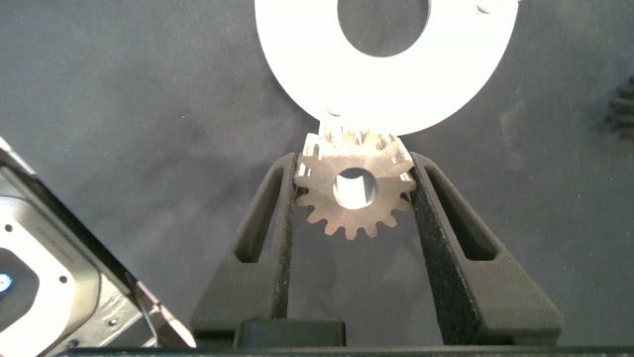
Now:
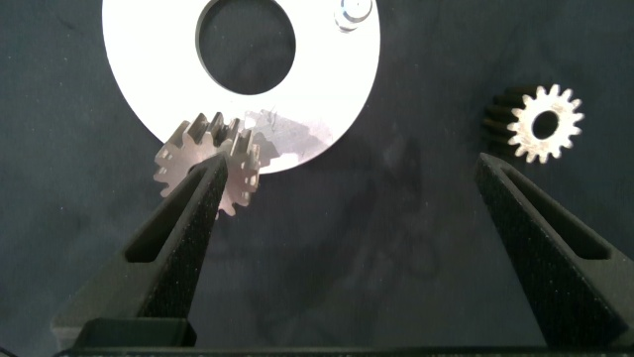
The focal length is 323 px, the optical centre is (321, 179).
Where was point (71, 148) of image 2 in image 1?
[207, 59]
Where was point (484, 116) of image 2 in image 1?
[616, 94]
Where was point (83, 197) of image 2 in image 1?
[205, 110]
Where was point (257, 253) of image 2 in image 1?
hidden
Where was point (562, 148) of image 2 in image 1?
out of view
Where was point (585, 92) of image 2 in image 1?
out of view
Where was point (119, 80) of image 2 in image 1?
out of view
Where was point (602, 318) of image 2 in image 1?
on the gripper
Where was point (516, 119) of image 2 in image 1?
out of view
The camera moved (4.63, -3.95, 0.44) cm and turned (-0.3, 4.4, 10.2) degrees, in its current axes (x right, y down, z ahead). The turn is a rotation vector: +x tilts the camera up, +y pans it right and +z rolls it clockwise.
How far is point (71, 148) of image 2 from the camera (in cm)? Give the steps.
Match in image 1: (207, 59)
Lens distortion: small
With the camera's turn undone = (207, 59) rotated by (0.3, -4.4, -10.2) degrees = (158, 78)
Parallax in x = 158 - 71 = 87 px
Pixels from centre = 158 - 321 = -163 px
Depth = (focal length × move right - pixels from centre × move ahead) / parallax = (323 × 4.63 - (-163) × 0.44) / 87 = (1495.49 - (-71.72)) / 87 = 1567.21 / 87 = 18.0 cm
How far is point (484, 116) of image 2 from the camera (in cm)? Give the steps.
Match in image 1: (616, 94)
Lens distortion: small
With the camera's turn undone = (616, 94) rotated by (0.3, -4.4, -10.2) degrees = (556, 52)
Parallax in x = 556 - 484 = 72 px
Pixels from centre = 556 - 321 = 235 px
Depth = (focal length × move right - pixels from centre × move ahead) / parallax = (323 × 4.63 - 235 × 0.44) / 72 = (1495.49 - 103.4) / 72 = 1392.09 / 72 = 19.3 cm
